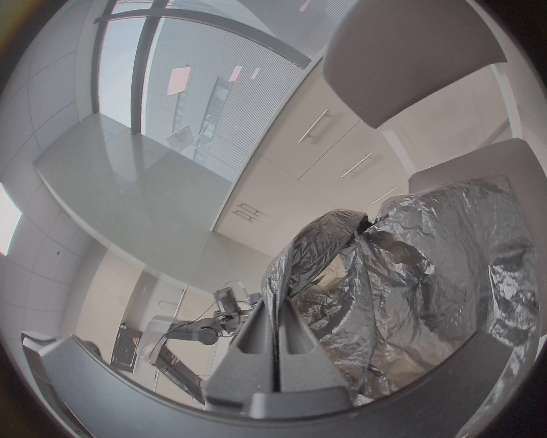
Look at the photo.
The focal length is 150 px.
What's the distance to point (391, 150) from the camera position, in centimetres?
Approximately 41.4 centimetres.
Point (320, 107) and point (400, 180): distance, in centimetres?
Approximately 44.6 centimetres.
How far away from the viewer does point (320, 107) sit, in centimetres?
Approximately 38.1 centimetres.
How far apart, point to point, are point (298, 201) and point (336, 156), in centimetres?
Approximately 28.8 centimetres.
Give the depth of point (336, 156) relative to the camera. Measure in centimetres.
Approximately 50.1 centimetres.
